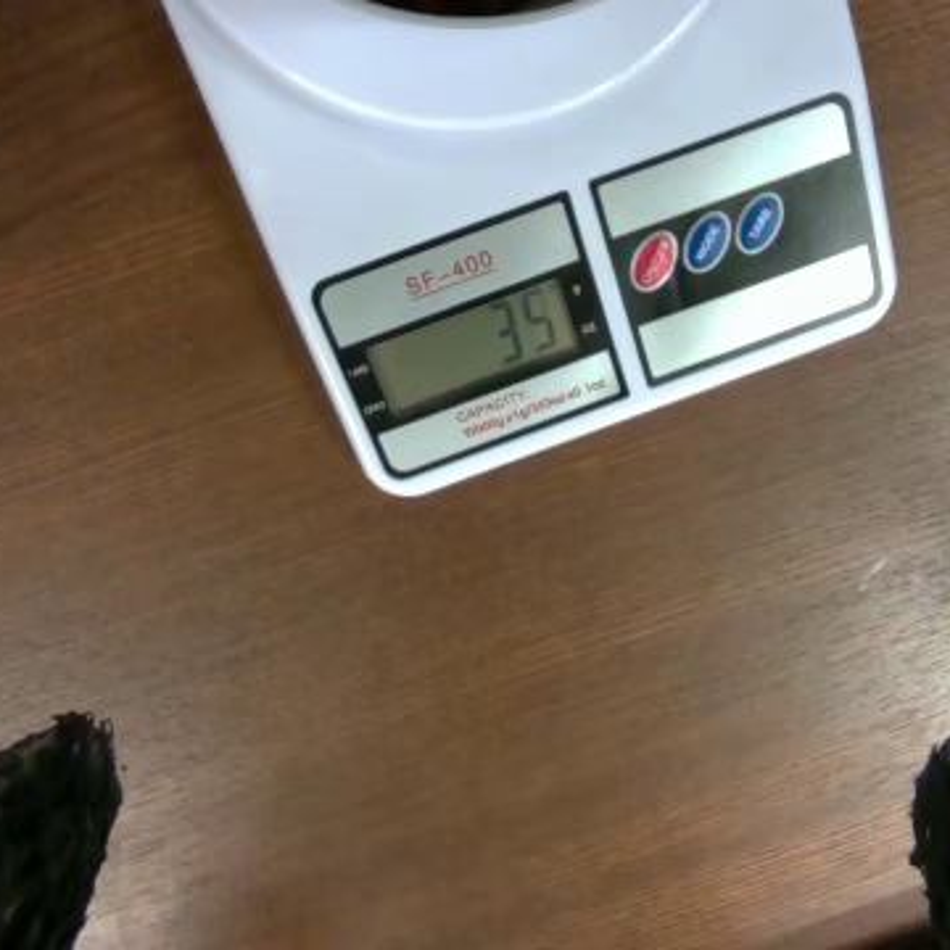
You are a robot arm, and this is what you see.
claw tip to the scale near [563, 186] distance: 15.6 centimetres
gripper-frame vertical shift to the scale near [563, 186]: up: 4.4 centimetres
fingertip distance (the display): 14.5 centimetres
